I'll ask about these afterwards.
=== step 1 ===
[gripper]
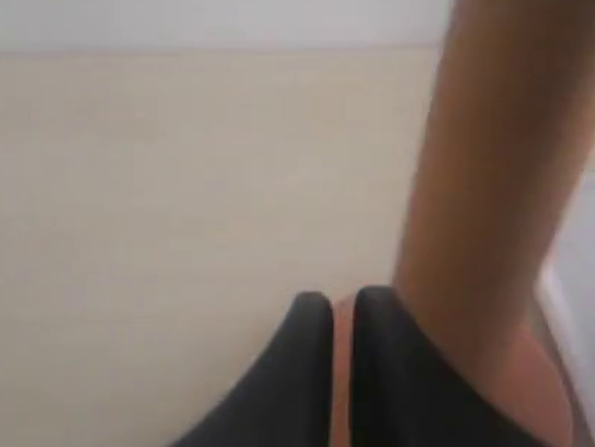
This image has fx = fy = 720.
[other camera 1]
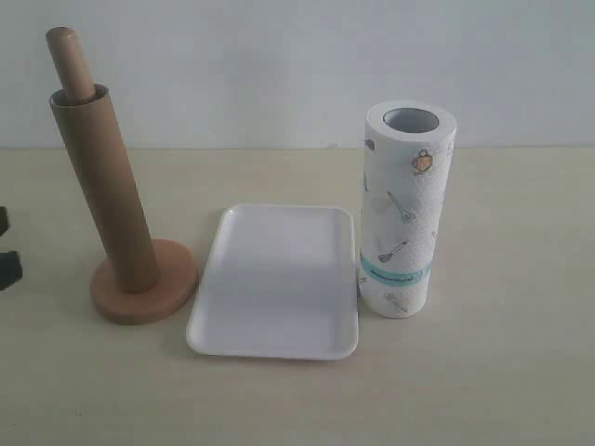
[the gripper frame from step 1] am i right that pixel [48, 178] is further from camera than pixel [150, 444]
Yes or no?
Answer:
yes
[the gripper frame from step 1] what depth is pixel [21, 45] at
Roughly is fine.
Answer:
54 cm
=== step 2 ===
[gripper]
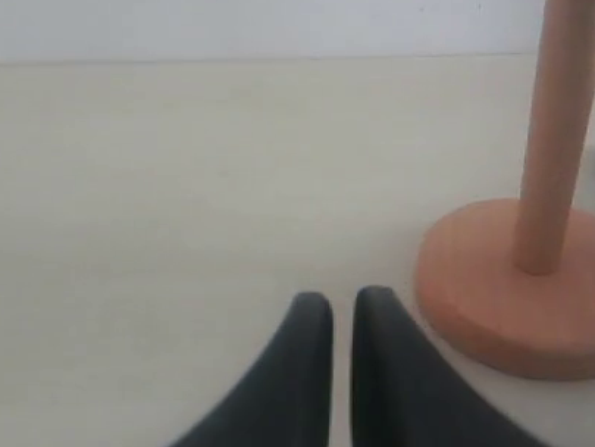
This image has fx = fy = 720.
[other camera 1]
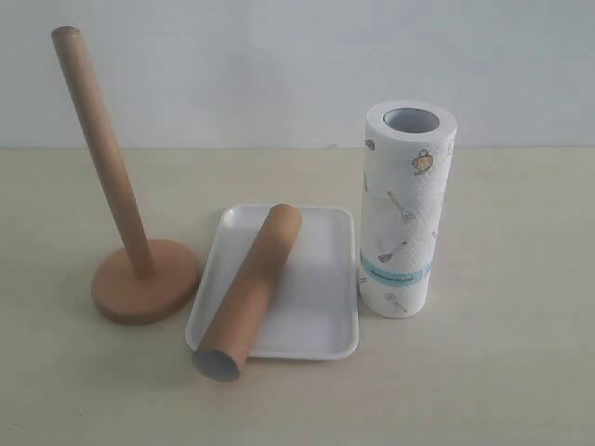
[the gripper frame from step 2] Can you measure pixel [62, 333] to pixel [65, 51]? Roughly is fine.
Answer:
36 cm
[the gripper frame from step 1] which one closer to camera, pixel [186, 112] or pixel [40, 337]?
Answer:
pixel [40, 337]
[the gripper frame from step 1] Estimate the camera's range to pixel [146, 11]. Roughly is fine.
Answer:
53 cm
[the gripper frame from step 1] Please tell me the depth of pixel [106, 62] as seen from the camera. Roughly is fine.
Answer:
56 cm
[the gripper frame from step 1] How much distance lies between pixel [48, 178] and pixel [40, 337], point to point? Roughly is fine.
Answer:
13 cm
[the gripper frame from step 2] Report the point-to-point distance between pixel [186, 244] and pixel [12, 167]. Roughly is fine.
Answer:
17 cm
